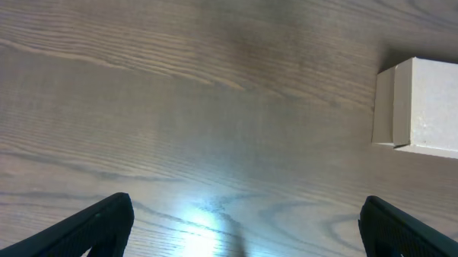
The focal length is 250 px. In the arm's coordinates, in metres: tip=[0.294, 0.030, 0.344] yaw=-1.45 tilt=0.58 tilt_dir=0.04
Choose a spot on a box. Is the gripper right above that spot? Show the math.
Box: pixel (430, 113)
Spot straight below the gripper: (234, 163)
Offset right in the picture ~ 0.288 m
Offset up in the picture ~ 0.079 m
Picture right, in the arm's axes = (cos(yaw), sin(yaw)) = (cos(-1.45), sin(-1.45)) = (0.121, -0.993)
Picture up, in the arm's axes = (-sin(yaw), cos(yaw)) = (0.993, 0.121)
Move = offset right * picture right + offset up * picture up = 0.288 * (0.121, -0.993) + 0.079 * (0.993, 0.121) = (0.113, -0.276) m
New position = tip + move = (0.294, 0.030) + (0.113, -0.276) = (0.407, -0.246) m
Distance to move = sqrt(0.113**2 + (-0.276)**2) = 0.298 m
Lined up (within 0.02 m)? 0.298 >= 0.02, so no
